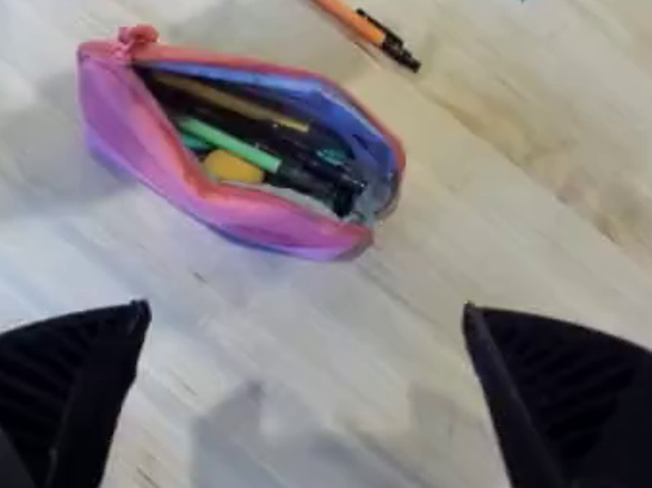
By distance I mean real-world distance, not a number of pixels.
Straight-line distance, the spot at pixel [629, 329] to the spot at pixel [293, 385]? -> They're about 24 centimetres apart.
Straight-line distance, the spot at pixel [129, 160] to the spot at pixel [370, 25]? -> They're about 20 centimetres apart.
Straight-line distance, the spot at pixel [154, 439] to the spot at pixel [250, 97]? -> They're about 24 centimetres apart.
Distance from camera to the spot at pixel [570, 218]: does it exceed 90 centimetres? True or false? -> False
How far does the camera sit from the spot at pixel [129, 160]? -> It's about 47 centimetres away.
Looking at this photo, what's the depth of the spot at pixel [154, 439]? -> I'd estimate 47 centimetres.
